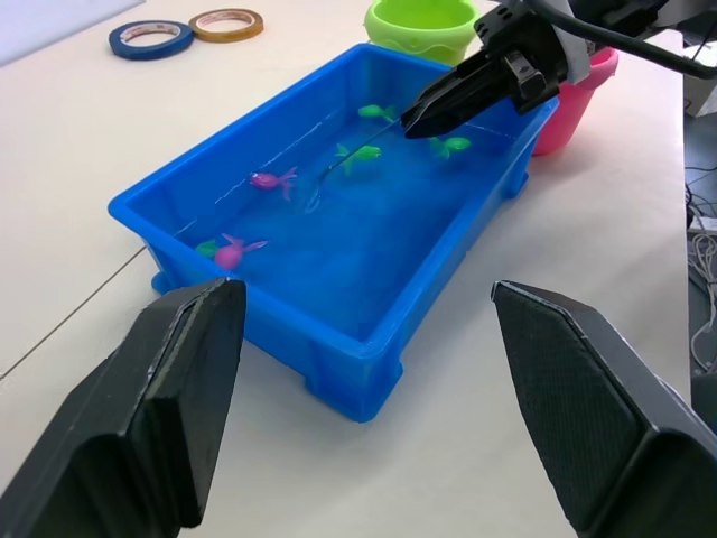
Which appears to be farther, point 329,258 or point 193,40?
point 193,40

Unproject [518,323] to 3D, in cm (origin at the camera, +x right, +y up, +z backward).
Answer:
(3.2, -1.1, -8.9)

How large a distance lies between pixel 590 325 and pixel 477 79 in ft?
0.771

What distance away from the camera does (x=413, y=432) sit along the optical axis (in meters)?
0.245

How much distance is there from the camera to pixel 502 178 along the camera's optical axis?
0.277 meters

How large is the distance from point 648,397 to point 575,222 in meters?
0.352

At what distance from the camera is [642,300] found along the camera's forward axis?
31.9 cm

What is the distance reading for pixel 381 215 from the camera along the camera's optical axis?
13.46 inches

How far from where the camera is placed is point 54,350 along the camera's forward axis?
0.281 m

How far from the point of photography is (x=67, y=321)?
29.5 centimetres

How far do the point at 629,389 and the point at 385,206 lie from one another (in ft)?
0.977

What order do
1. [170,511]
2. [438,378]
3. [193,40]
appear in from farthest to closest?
[193,40] > [438,378] > [170,511]

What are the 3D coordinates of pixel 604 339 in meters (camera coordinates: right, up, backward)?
(0.038, -0.011, -0.068)

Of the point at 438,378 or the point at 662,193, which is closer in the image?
the point at 438,378

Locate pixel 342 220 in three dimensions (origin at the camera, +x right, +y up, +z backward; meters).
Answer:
(-0.012, 0.037, -0.338)

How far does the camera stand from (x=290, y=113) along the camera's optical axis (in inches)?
13.59

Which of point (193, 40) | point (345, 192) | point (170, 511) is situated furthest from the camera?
point (193, 40)

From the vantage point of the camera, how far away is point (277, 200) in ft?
1.159

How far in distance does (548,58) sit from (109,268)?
0.319 meters

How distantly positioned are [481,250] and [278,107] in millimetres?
189

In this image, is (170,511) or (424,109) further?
(424,109)

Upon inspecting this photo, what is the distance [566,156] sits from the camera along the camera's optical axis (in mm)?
436

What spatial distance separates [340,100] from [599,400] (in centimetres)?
38.1
